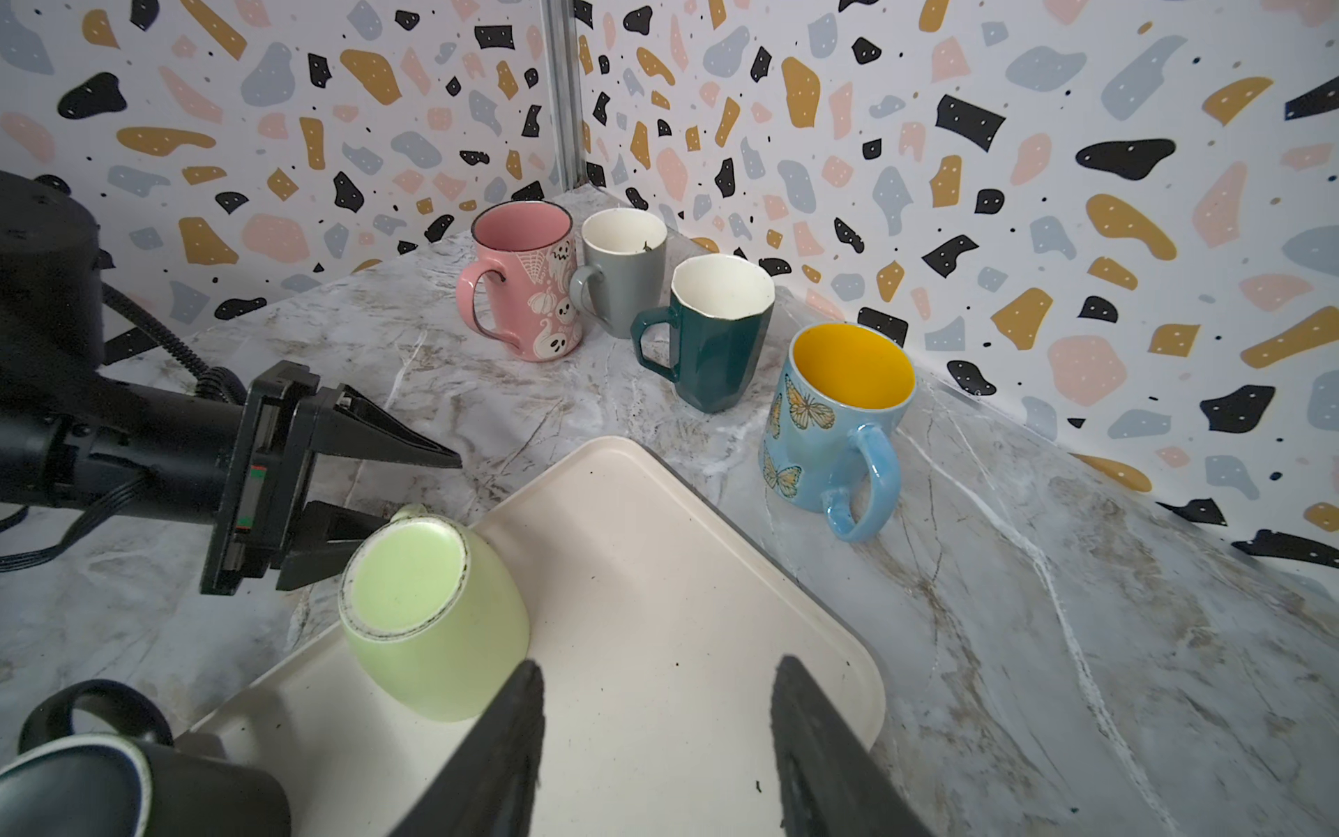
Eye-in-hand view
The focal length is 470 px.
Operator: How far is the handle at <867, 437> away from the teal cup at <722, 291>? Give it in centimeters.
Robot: Roughly 18.2 cm.
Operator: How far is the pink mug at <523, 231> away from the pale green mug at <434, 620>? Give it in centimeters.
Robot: Roughly 33.3 cm.
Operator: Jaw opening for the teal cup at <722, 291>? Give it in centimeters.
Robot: Just about 11.7 cm.
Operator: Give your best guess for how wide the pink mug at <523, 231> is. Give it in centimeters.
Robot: The pink mug at <523, 231>: about 9.5 cm.
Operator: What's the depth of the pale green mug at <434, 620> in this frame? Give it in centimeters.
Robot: Looks like 21.3 cm.
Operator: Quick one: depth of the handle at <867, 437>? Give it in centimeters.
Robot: Somewhere near 29.0 cm.
